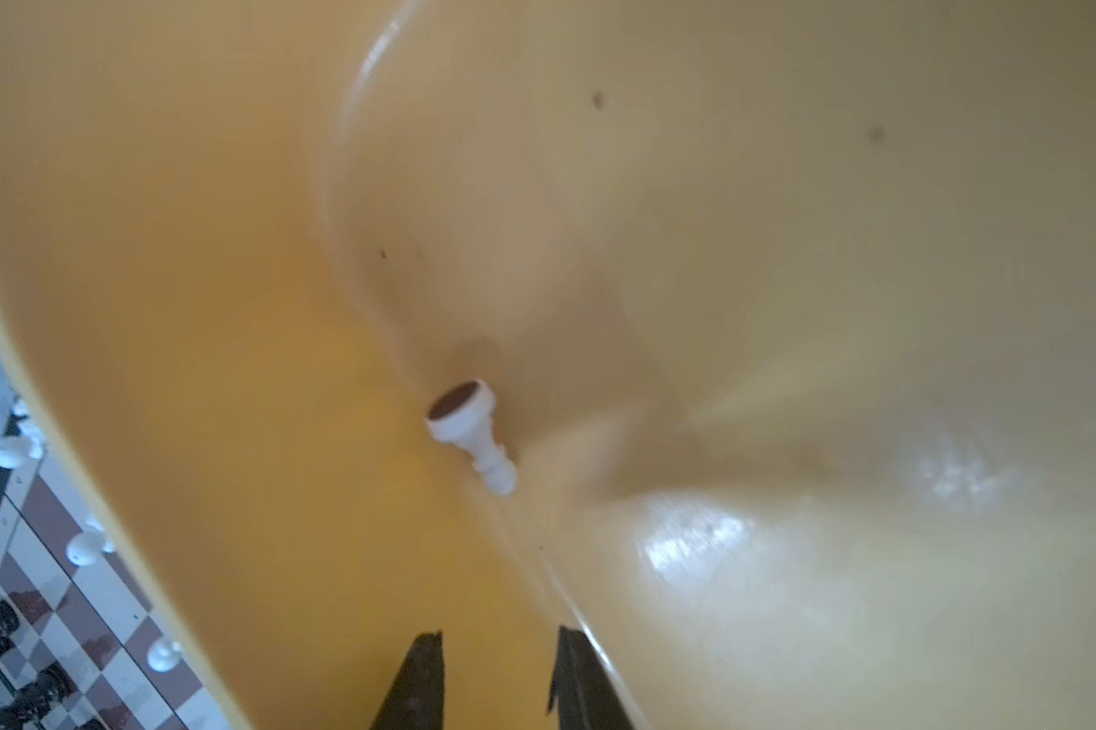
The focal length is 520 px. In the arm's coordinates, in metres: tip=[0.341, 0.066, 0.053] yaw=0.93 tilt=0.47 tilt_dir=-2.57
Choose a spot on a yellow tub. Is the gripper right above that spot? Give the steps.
Yellow tub: pixel (793, 163)
Spot straight below the gripper: (560, 538)
Error right in the image ≈ 0.039 m
Error up in the image ≈ 0.080 m
Image right, in the arm's axes = (cos(yaw), sin(yaw)) = (cos(0.93), sin(0.93)) = (0.598, 0.802)
Image up, in the arm's axes = (-sin(yaw), cos(yaw)) = (-0.802, 0.598)
Move = error right × image right + error up × image up = 0.039 × (0.598, 0.802) + 0.080 × (-0.802, 0.598) = (-0.041, 0.079) m
Goal = tip + move = (0.341, 0.066) + (-0.041, 0.079) = (0.300, 0.145) m
Distance to move = √((-0.041)² + 0.079²) = 0.089 m
Lined up (within 0.02 m)? 0.089 ≥ 0.02, so no
